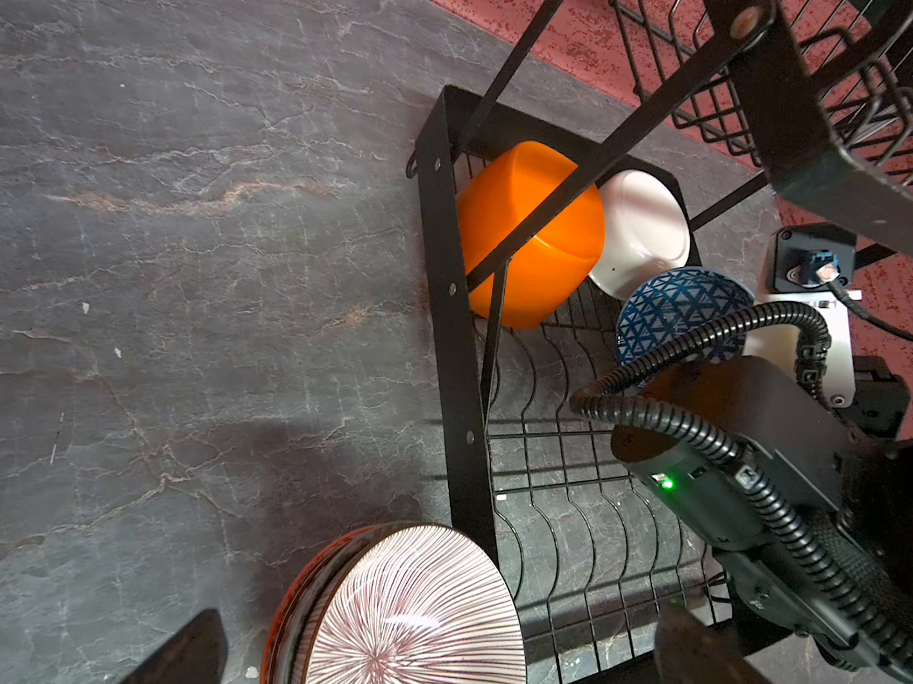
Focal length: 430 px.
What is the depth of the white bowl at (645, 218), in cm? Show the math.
True size ≈ 10.3 cm
Edges: (636, 288), (649, 174)
Size in pixels = √((649 - 636)² + (288 - 174)²) = 115 px
Distance = focal length · true size / size in pixels = 430 · 10.3 / 115 = 38.5 cm
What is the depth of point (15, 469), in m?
0.212
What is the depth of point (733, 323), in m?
0.200
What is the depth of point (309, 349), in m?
0.296
